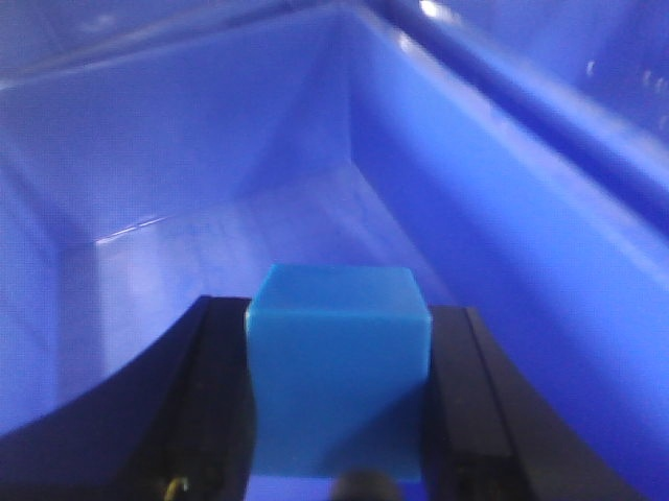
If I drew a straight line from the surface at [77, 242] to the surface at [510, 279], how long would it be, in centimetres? 37.9
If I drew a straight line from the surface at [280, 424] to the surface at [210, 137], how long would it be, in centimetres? 39.9
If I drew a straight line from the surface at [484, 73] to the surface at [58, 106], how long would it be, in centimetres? 32.2
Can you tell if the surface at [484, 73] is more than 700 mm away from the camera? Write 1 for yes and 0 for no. 0
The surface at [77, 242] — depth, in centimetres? 48.1
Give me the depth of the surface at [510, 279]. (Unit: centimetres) 31.5
